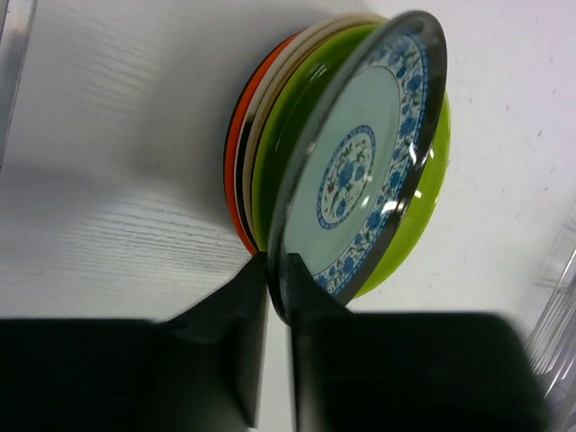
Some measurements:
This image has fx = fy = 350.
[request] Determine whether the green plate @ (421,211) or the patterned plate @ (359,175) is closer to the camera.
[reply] patterned plate
